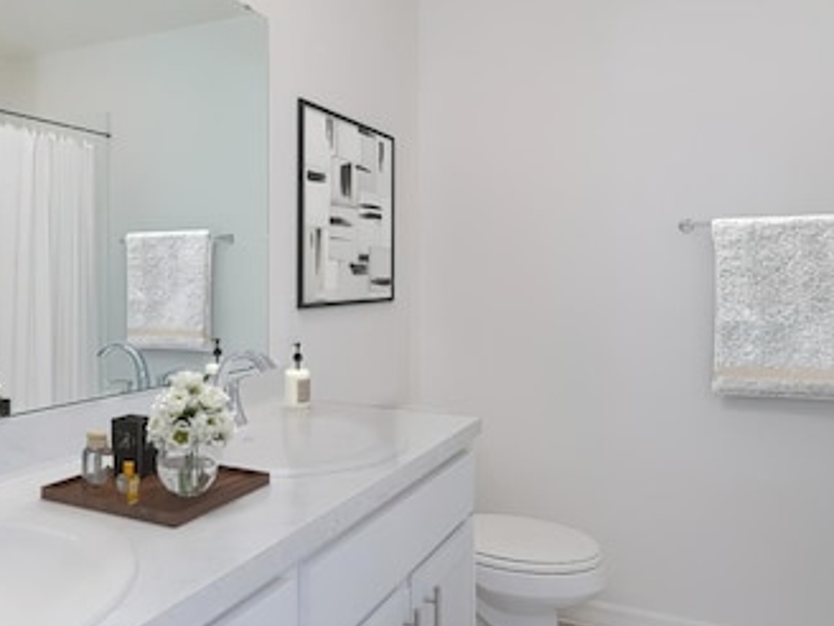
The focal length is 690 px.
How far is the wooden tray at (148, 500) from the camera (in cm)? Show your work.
Edges: (41, 498), (269, 482)
Actual size ≈ 35.0 cm
Size in pixels = sqrt((269 - 41)^2 + (498 - 482)^2) = 229 px
Depth = focal length * actual size / size in pixels = 690 * 35.0 / 229 = 105.5 cm
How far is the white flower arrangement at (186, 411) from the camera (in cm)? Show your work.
Edges: (148, 415), (235, 415)
Actual size ≈ 13.3 cm
Size in pixels = 235 - 148 = 87 px
Depth = focal length * actual size / size in pixels = 690 * 13.3 / 87 = 105.5 cm
